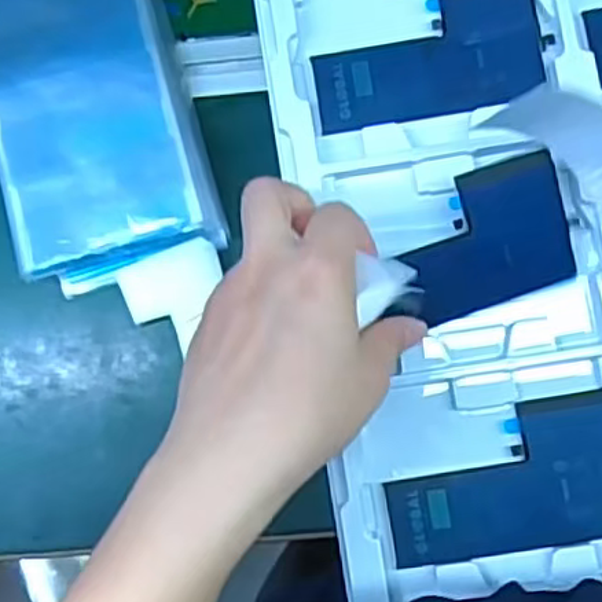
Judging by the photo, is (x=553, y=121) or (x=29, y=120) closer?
(x=553, y=121)

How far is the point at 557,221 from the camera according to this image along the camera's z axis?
0.377 metres

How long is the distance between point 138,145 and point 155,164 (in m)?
0.018

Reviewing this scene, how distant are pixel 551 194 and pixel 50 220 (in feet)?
1.013

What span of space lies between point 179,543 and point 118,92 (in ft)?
1.119

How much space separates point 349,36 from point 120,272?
0.748 ft

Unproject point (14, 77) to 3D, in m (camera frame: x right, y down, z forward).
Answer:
(-0.186, -0.145, 0.527)

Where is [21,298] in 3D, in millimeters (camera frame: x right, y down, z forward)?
(-188, -1, 551)

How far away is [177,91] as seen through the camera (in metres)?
0.535

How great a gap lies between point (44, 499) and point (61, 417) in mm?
55

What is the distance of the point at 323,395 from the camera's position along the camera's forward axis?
0.296 m

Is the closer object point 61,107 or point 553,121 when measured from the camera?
point 553,121

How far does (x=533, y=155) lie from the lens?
1.197 ft

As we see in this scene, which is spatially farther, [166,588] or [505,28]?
[505,28]

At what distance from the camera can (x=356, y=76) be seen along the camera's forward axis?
1.295ft

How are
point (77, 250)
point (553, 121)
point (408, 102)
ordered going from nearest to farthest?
point (553, 121)
point (408, 102)
point (77, 250)

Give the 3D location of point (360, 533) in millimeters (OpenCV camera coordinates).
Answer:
(27, 104, 373)

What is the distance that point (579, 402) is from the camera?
1.247 feet

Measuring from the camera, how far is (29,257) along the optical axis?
1.690 ft

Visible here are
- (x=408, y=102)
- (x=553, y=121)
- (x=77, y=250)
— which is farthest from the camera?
(x=77, y=250)

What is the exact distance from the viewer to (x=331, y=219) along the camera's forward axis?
0.337m

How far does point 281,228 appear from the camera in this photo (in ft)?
1.099
